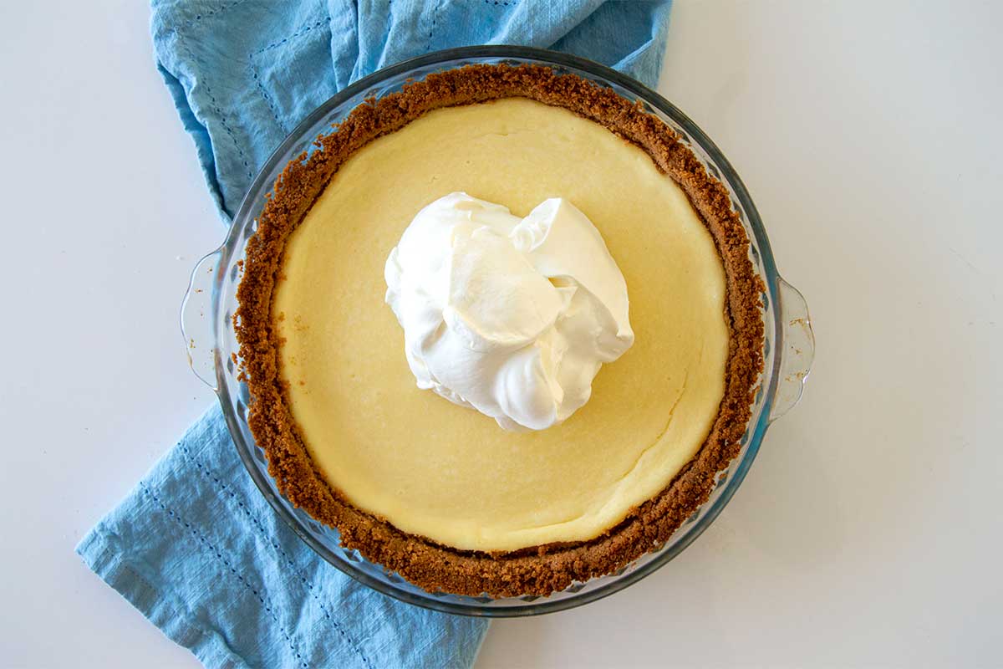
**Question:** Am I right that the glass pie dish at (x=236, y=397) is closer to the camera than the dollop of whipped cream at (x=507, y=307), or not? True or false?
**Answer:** false

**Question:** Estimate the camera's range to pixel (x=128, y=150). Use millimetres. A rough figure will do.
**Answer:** 443 mm

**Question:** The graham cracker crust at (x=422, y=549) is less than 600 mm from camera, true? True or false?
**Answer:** true

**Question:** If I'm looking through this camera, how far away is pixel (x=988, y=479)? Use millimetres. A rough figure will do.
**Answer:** 444 mm

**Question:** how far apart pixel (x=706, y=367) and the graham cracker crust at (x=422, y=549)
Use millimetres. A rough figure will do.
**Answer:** 148 mm

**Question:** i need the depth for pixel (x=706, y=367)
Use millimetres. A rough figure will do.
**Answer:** 388 mm

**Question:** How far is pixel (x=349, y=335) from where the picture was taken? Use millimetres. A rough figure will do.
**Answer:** 390 mm

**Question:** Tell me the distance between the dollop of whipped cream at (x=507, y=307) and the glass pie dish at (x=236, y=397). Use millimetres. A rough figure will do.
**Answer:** 146 mm

